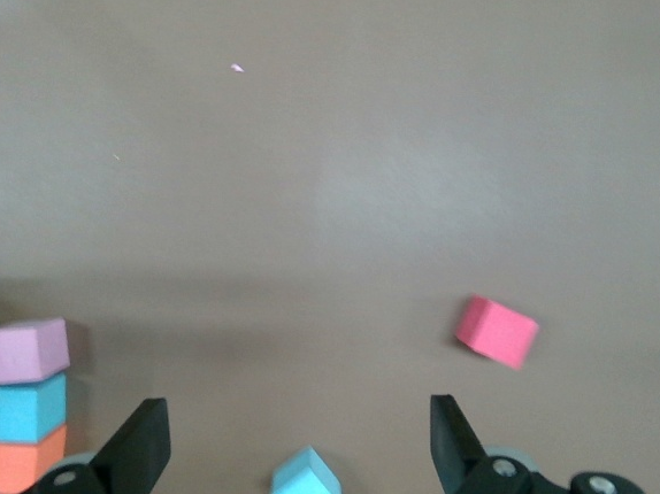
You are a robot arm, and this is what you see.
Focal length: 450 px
Pixel 339,485 appears at a camera distance of 56 centimeters.
Seen from the camera, pixel 515,326 lies at a depth of 51 centimeters.
The range from the camera to pixel 209,424 is 57 centimeters.
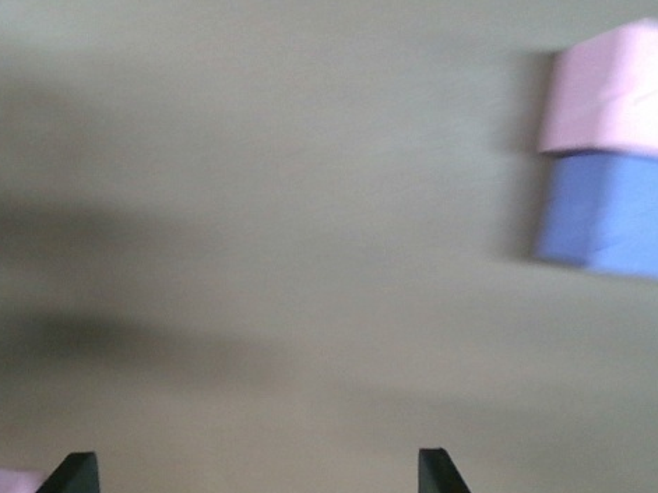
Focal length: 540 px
Pixel 453,490 appears at a camera distance of 12 centimeters.
Seen from the camera, pixel 105,355 lies at a depth of 32 centimeters.
The range from the camera to pixel 122,74 is 30 centimeters.
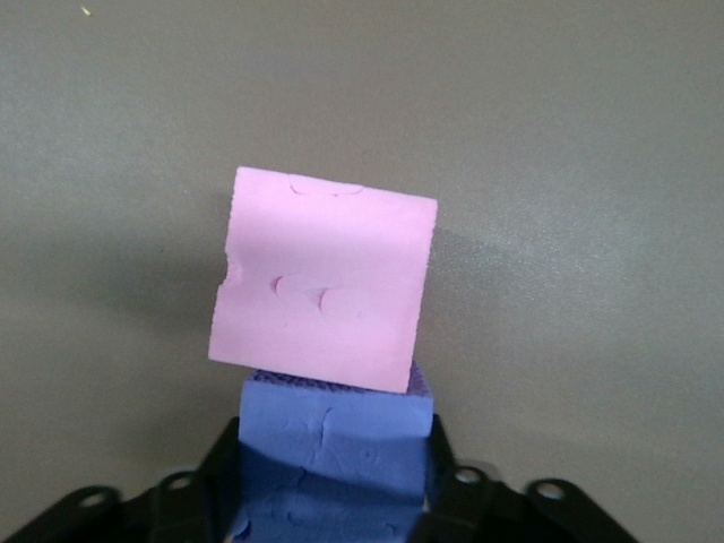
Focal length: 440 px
Pixel 575,496 appears at a camera distance of 10 centimeters.
Seen from the camera, pixel 244,275 lies at a depth of 13 centimeters.
The range from the camera to pixel 77,412 is 19 centimeters.
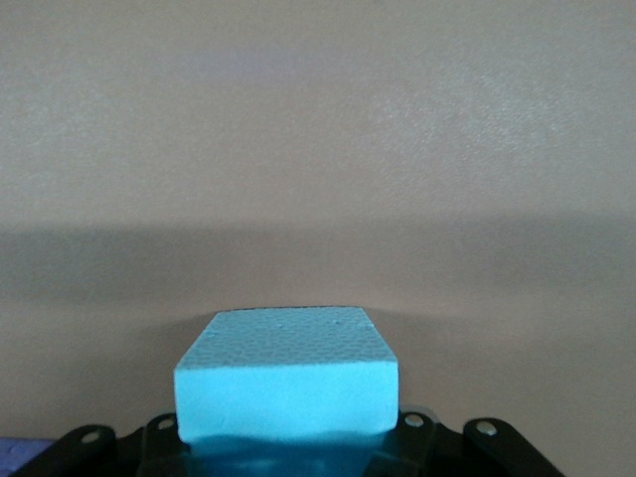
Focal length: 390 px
Pixel 229,300 appears at a camera distance of 16 centimeters.
Seen from the camera, pixel 398,120 lies at a depth of 15 centimeters.
The range from the camera to pixel 93,142 is 15 centimeters.
